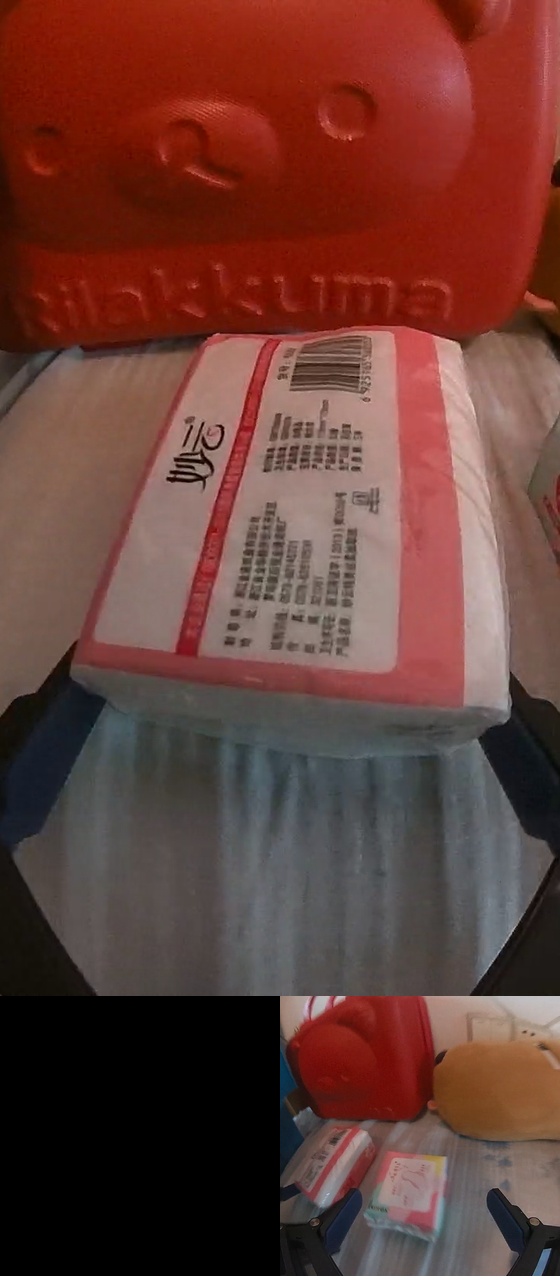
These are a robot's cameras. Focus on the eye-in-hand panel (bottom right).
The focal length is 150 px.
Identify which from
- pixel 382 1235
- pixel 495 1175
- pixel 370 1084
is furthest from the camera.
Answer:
pixel 370 1084

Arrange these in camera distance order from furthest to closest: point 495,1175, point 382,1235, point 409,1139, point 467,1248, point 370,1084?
point 409,1139, point 370,1084, point 495,1175, point 382,1235, point 467,1248

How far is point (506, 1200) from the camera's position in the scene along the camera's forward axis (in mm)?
80

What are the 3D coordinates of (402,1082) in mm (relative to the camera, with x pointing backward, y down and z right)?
(-190, -70, -23)

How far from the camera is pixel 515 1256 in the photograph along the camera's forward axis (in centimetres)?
9.2

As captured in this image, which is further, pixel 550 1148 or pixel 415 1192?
pixel 550 1148

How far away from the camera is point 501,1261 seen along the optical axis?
0.093m

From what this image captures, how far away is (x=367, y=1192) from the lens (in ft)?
0.573

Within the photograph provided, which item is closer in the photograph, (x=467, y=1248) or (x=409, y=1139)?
(x=467, y=1248)

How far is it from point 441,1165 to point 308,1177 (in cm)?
15.9

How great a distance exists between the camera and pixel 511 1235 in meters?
0.061

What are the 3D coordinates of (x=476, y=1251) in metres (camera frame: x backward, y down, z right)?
(-0.108, 0.112, 0.054)

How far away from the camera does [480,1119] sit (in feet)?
0.551

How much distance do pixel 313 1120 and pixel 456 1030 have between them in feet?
1.270

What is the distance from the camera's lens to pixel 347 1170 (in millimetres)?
159

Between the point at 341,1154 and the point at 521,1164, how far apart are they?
0.227 meters

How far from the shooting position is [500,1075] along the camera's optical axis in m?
0.133

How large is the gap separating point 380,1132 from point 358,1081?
0.095 m

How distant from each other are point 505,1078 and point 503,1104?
2.8 cm

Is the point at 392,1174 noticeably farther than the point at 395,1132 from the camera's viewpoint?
No

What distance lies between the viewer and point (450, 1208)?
0.480 ft

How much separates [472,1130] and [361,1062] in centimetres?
16.9

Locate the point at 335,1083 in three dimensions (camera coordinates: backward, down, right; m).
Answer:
(-0.192, -0.081, -0.126)
